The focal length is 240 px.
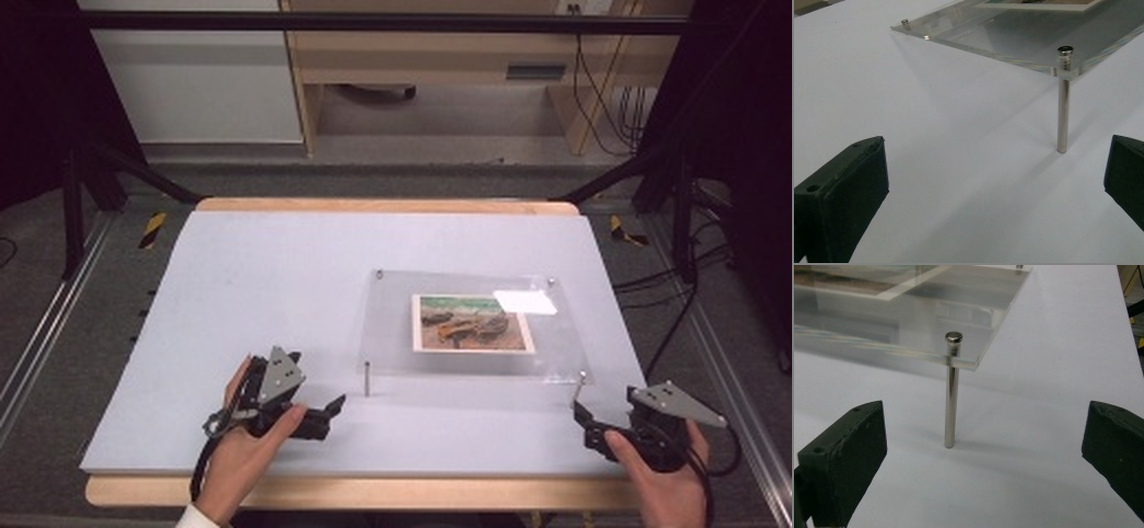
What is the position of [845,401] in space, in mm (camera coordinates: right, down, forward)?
(-89, 4, 169)

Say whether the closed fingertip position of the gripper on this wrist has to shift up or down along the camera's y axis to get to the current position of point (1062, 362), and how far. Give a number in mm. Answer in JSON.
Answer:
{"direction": "up", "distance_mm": 34}

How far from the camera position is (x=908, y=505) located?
12.6 centimetres

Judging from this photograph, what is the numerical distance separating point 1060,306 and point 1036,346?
7.0 centimetres

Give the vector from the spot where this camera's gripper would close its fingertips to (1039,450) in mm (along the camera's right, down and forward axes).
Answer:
(36, 26, 32)

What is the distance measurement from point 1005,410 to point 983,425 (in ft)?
0.07

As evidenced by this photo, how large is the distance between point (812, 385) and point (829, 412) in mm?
35

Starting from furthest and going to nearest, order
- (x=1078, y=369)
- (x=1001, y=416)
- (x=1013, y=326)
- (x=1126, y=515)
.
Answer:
(x=1013, y=326) → (x=1078, y=369) → (x=1001, y=416) → (x=1126, y=515)

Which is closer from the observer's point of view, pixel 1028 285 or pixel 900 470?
pixel 900 470

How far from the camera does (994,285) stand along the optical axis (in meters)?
0.27

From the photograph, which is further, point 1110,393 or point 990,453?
point 1110,393

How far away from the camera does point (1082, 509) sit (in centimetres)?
12.4

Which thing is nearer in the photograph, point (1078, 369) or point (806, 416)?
point (806, 416)

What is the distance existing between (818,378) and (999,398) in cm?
14.2

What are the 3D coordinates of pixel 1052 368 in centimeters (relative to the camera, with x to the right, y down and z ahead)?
(6.6, -2.2, 18.8)

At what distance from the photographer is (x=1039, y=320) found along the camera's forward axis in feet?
0.74

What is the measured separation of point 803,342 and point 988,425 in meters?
0.19

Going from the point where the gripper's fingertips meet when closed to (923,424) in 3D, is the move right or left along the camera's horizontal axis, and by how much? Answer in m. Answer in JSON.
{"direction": "left", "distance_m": 0.037}

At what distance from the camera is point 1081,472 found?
5.35 inches

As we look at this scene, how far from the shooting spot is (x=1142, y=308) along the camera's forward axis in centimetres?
112.2

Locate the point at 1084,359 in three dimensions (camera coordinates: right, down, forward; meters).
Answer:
(0.093, -0.030, 0.193)

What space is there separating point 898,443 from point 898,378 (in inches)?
2.24

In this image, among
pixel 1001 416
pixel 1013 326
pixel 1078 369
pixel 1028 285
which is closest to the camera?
pixel 1001 416

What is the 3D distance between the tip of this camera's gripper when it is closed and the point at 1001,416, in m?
0.05

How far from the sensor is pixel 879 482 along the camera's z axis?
13.3cm

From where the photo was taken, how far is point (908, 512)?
12.4 cm

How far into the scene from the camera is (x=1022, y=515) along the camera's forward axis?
0.12 m
